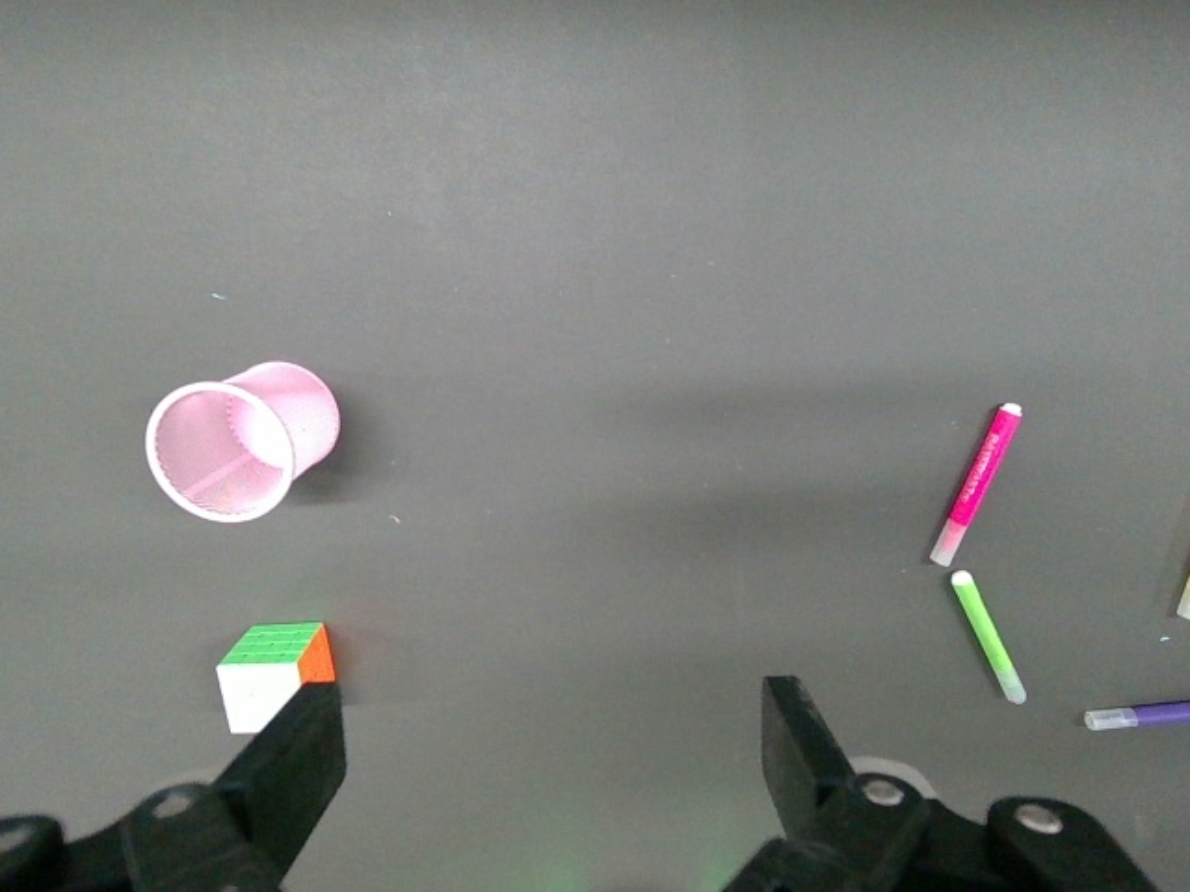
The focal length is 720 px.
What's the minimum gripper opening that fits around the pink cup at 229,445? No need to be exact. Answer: 3 inches
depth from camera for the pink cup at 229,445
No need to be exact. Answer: 21 inches
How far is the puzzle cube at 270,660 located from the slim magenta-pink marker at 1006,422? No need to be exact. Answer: 23 inches
